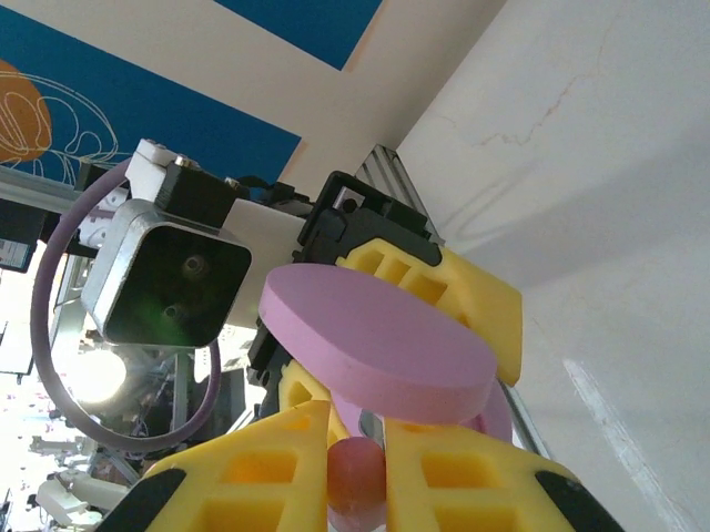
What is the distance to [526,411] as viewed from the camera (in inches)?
16.36

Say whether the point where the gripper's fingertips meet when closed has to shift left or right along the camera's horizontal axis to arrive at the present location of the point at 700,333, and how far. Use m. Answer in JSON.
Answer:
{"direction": "right", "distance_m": 0.255}

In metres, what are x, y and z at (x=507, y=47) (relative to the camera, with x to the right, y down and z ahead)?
(0.200, -0.278, 0.552)

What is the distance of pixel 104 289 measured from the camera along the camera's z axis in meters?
0.120

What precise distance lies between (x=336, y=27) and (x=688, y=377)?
571 millimetres

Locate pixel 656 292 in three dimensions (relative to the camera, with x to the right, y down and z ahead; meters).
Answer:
(0.245, 0.022, 0.347)

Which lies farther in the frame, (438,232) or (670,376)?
(438,232)

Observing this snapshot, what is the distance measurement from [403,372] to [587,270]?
0.384m

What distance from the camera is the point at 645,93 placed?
0.392 meters

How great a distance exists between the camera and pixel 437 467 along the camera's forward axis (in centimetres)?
7.0

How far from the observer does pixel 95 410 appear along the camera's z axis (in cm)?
107.0

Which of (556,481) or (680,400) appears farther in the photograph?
(680,400)

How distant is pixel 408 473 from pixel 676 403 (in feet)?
1.161

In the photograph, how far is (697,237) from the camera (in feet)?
1.090

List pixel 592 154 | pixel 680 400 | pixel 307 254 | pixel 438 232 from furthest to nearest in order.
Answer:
pixel 438 232, pixel 592 154, pixel 680 400, pixel 307 254

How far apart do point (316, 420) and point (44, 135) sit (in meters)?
0.729

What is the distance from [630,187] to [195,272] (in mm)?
397

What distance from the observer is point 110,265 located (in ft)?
0.396

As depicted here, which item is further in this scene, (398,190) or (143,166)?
(398,190)

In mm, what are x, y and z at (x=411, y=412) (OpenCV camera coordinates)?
(10, 26, 76)

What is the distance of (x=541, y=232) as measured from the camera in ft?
1.471

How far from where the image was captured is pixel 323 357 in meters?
0.080

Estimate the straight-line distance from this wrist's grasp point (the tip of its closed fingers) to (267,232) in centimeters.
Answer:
9.2

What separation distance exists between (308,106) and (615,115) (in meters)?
0.429

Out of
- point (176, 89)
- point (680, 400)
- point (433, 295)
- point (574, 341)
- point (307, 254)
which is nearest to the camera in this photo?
point (433, 295)

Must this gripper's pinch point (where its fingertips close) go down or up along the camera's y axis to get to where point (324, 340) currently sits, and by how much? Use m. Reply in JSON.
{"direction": "up", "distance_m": 0.020}

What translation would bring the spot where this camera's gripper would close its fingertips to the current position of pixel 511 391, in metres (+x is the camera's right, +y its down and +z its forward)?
(0.159, 0.094, 0.340)
